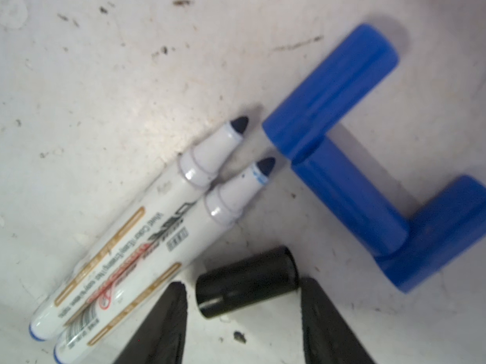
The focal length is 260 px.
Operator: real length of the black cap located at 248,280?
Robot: Approx. 3.7 centimeters.
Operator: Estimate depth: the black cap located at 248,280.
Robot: Approx. 9.0 centimeters.
